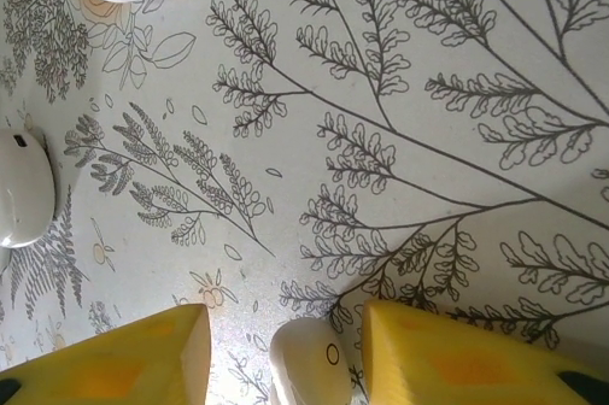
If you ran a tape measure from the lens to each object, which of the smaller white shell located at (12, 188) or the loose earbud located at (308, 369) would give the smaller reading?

the loose earbud

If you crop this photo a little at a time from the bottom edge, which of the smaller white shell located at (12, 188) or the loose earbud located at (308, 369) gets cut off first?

the loose earbud

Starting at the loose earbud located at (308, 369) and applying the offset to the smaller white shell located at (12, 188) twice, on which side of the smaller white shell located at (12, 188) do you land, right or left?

left

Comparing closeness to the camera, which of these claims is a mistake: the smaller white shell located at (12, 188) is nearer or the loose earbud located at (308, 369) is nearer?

the smaller white shell is nearer

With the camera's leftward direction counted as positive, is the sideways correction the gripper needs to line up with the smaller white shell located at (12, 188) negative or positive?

positive

